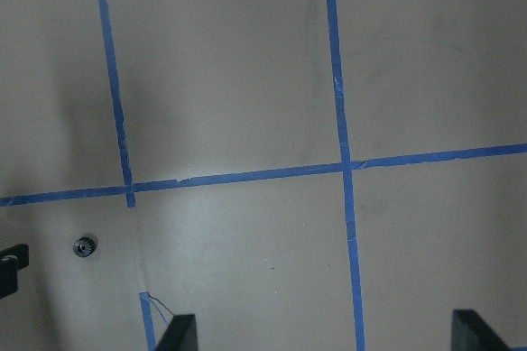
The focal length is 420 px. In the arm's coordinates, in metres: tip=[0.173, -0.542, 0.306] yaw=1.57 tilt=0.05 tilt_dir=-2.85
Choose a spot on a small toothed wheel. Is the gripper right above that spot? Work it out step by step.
Small toothed wheel: pixel (85, 246)
Spot straight below the gripper: (306, 204)
Offset right in the picture: about -0.252 m
Offset up in the picture: about -0.043 m
Picture right, in the arm's axes = (cos(yaw), sin(yaw)) = (cos(1.57), sin(1.57)) = (0.001, 1.000)
Picture up, in the arm's axes = (-sin(yaw), cos(yaw)) = (-1.000, 0.001)
Move = offset right * picture right + offset up * picture up = -0.252 * (0.001, 1.000) + (-0.043) * (-1.000, 0.001) = (0.043, -0.252) m
New position = tip + move = (0.173, -0.542) + (0.043, -0.252) = (0.216, -0.794) m
Length of the move = sqrt(0.043^2 + (-0.252)^2) = 0.256 m
Lined up (within 0.02 m)? 0.256 >= 0.02, so no
